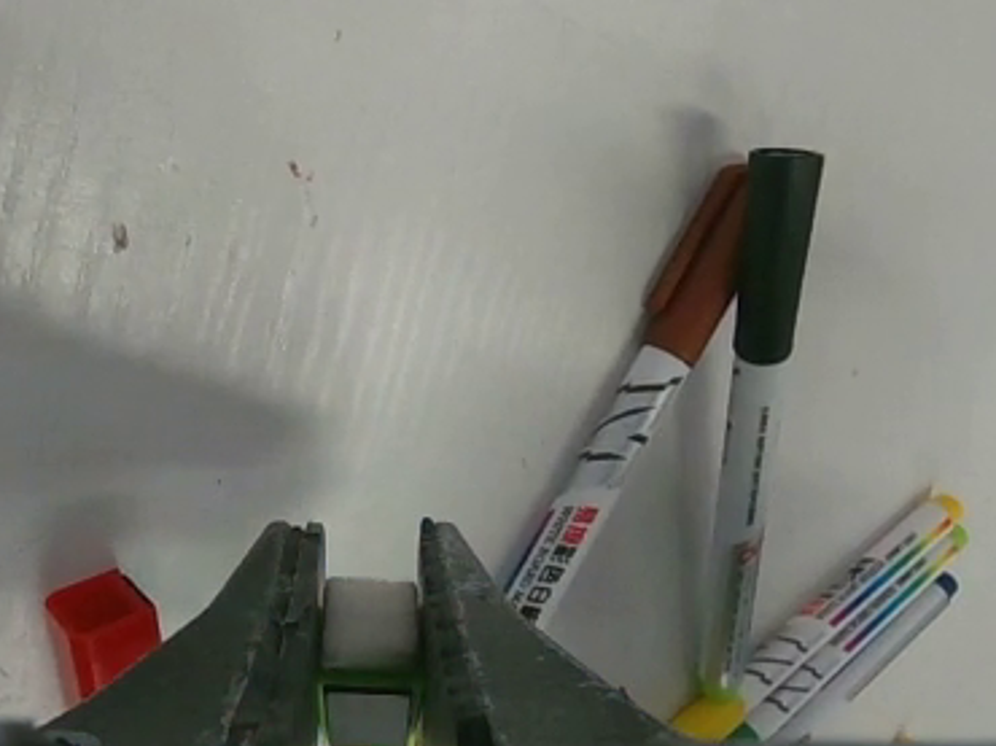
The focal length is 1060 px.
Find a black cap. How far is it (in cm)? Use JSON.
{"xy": [781, 173], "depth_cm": 18.0}
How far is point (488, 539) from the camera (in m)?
0.20
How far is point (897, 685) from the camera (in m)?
0.34
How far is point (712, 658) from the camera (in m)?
0.25
